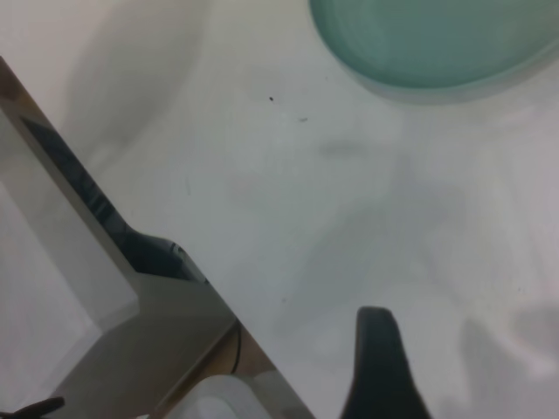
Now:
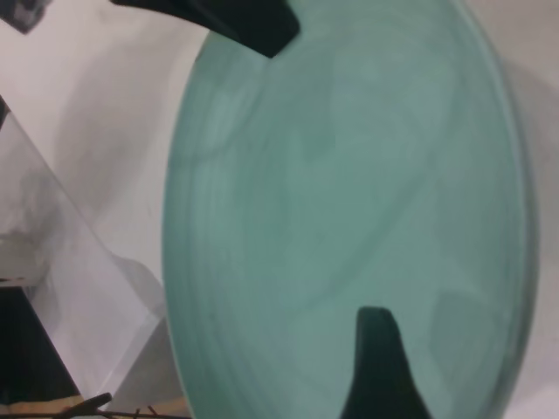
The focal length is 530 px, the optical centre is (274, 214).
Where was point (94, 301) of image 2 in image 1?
[29, 308]
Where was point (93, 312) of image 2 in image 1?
[26, 321]
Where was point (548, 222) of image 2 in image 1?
out of view
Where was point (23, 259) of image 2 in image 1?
out of view
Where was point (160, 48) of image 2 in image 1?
[220, 35]
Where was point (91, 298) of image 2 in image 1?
[25, 305]
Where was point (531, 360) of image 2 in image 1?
out of view
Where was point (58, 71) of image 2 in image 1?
[89, 45]
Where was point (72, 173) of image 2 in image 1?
[96, 147]
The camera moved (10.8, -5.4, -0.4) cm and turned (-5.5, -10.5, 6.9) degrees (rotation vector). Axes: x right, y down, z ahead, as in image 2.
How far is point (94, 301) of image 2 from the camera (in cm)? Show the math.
Same point in image 1: (29, 308)
Lens distortion: small
With the camera's turn undone = (29, 308) rotated by (5.5, 10.5, -6.9) degrees = (150, 273)
Parallax in x = 150 - 94 = 56 px
Pixels from centre = 150 - 274 = -124 px
Depth = (focal length * move right - pixels from centre * move ahead) / parallax = (530 * 10.8 - (-124) * (-0.4)) / 56 = (5724 - 49.6) / 56 = 5674.4 / 56 = 101.3 cm
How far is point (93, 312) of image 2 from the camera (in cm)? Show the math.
Same point in image 1: (26, 321)
Lens distortion: small
With the camera's turn undone = (26, 321) rotated by (5.5, 10.5, -6.9) degrees = (149, 285)
Parallax in x = 149 - 93 = 56 px
Pixels from centre = 149 - 274 = -125 px
Depth = (focal length * move right - pixels from centre * move ahead) / parallax = (530 * 10.8 - (-125) * (-0.4)) / 56 = (5724 - 50) / 56 = 5674 / 56 = 101.3 cm
